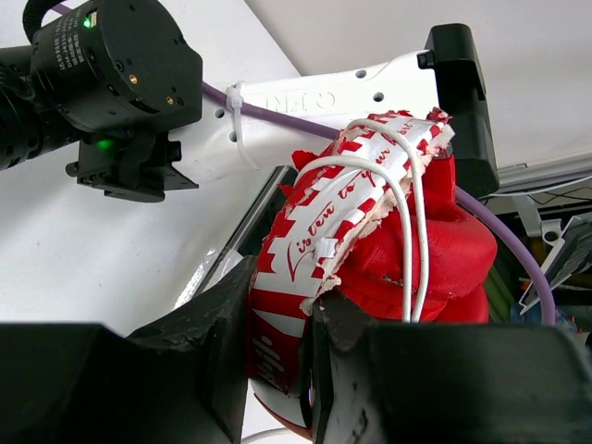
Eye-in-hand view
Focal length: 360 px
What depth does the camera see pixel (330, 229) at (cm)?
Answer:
10.7
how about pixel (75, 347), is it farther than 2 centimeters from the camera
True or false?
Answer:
True.
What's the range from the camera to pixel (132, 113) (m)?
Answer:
0.176
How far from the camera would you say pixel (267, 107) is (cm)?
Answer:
23.4
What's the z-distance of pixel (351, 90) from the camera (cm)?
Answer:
22.8
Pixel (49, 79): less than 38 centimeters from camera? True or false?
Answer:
True.
